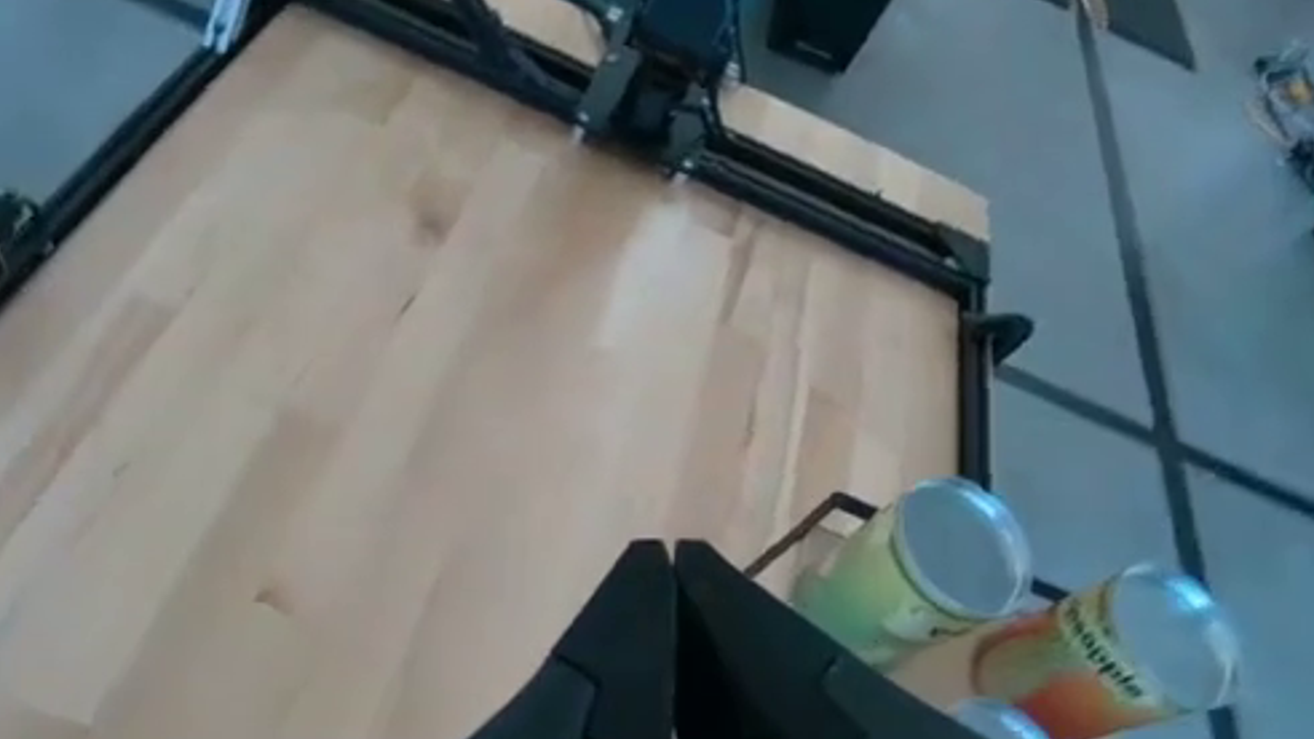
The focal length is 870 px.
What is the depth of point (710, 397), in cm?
71.4
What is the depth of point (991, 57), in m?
3.047
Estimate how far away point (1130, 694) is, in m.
0.389
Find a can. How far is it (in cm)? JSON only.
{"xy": [1111, 665], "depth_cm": 39.1}
